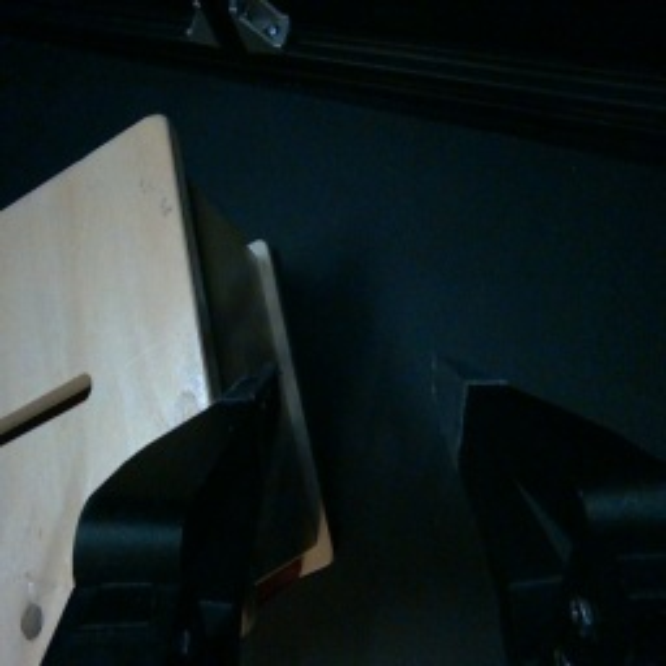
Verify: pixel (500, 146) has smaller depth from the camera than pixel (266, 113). yes
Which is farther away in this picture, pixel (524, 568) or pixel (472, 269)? pixel (472, 269)
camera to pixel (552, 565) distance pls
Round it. 4 in
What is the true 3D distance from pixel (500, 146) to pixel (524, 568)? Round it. 8 in
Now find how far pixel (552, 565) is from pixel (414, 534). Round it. 5 in
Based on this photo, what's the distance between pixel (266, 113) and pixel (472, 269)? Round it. 7 in
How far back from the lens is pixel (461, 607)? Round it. 8 in
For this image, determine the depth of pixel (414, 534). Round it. 8 in
